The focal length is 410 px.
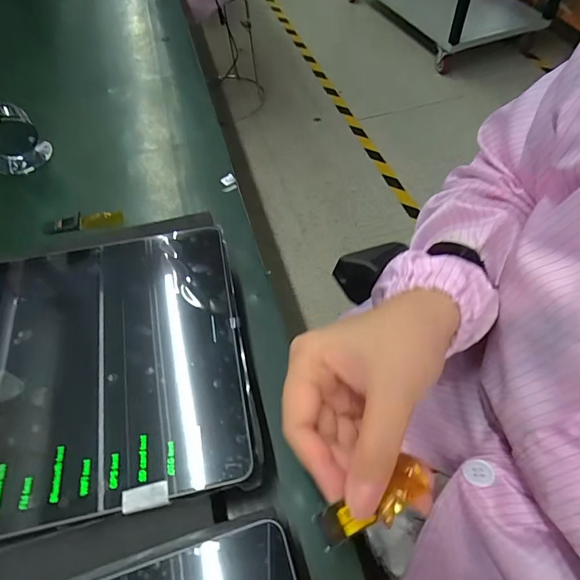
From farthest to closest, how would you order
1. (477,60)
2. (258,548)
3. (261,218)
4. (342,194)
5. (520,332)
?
(477,60) > (342,194) > (261,218) > (520,332) > (258,548)

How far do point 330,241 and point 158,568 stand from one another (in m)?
1.185

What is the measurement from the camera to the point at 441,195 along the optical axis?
0.326 m

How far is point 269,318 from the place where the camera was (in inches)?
11.52

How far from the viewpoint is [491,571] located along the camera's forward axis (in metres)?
0.288

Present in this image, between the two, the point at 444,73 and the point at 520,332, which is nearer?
the point at 520,332

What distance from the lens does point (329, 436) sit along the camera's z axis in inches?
8.73

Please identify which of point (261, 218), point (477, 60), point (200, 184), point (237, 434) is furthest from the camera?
point (477, 60)

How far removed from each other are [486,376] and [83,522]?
233 mm

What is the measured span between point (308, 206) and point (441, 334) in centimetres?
120.7

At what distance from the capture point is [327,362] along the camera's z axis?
0.709ft

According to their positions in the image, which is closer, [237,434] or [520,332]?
[237,434]

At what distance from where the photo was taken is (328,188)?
4.843ft

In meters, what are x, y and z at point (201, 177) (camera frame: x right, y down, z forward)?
(-0.082, -0.104, 0.372)

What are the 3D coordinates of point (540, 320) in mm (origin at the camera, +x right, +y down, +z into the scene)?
(131, 15, 219)

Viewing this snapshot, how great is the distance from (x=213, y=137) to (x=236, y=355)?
0.842ft

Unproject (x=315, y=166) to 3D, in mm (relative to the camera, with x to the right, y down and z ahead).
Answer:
(99, -485, 1578)

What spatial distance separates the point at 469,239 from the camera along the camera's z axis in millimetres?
280

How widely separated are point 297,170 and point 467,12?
1381 mm

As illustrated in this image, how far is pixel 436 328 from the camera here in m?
0.224

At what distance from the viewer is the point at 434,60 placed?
2.225 m

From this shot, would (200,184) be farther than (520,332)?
Yes
